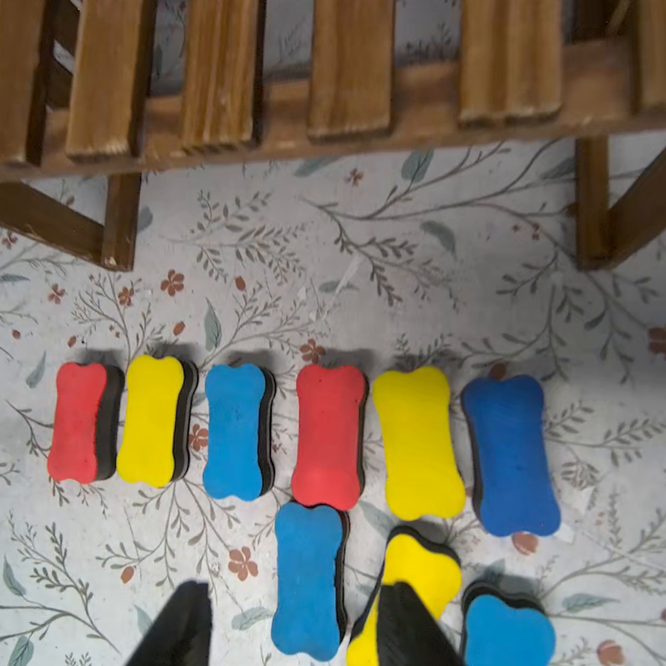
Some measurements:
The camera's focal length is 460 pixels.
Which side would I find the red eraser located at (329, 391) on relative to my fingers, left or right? Easy: right.
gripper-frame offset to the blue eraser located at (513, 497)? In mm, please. The hand-frame displacement from the fingertips to the blue eraser located at (513, 497) is 102 millimetres to the right, 74 millimetres down and 106 millimetres forward.
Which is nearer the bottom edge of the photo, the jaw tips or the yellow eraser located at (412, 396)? The jaw tips are closer to the bottom edge than the yellow eraser located at (412, 396).
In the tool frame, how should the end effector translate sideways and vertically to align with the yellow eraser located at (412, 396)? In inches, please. Shift 2.3 inches to the right and 1.7 inches down.
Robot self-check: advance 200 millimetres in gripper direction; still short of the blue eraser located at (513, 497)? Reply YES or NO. NO
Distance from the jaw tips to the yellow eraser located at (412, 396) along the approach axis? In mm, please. About 142 millimetres.
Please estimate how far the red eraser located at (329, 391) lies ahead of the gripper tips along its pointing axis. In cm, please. 15.2 centimetres along the approach axis.
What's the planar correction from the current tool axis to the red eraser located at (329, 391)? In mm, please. The alignment correction needed for the red eraser located at (329, 391) in the gripper's frame is 15 millimetres to the right and 47 millimetres down.
